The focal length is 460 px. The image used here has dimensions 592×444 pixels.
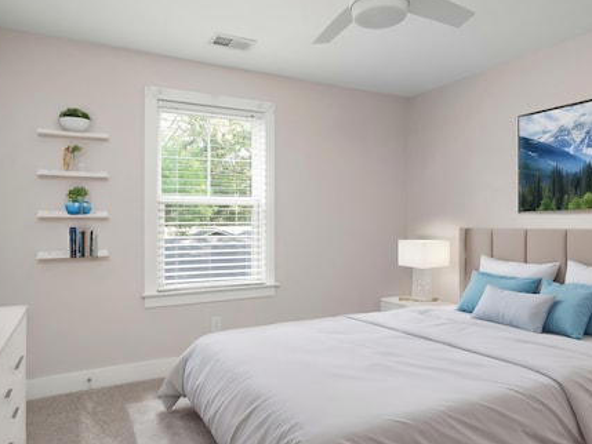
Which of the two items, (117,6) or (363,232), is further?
(363,232)

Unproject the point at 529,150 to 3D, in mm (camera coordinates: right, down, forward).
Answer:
(1892, -578, 3803)

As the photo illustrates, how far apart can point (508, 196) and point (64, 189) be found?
11.7 feet

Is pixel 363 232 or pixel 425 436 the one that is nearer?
pixel 425 436

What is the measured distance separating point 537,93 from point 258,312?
2963 millimetres

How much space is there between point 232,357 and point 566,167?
2869mm

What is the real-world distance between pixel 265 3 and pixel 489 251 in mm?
2733

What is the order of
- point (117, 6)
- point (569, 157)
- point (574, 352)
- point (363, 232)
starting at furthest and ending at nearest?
point (363, 232)
point (569, 157)
point (117, 6)
point (574, 352)

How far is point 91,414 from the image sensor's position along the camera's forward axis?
302 cm

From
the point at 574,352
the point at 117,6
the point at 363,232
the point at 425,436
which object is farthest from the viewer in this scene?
the point at 363,232

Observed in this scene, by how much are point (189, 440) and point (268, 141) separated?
2584 mm

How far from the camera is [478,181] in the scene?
14.0 feet

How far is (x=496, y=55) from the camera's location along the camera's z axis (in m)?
3.81

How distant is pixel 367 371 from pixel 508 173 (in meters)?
2.57

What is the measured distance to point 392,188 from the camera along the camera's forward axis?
499 centimetres

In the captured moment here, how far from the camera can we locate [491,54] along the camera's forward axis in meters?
3.78

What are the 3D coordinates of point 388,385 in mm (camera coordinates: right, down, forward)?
(399, 708, 2018)

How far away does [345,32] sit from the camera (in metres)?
3.35

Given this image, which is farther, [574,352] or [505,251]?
[505,251]

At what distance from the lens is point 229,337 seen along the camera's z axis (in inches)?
111

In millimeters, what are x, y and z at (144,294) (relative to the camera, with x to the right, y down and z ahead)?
(-1217, 580, 3700)

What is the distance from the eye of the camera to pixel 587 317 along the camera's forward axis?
2.84m

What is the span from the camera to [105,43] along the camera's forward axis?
352 centimetres
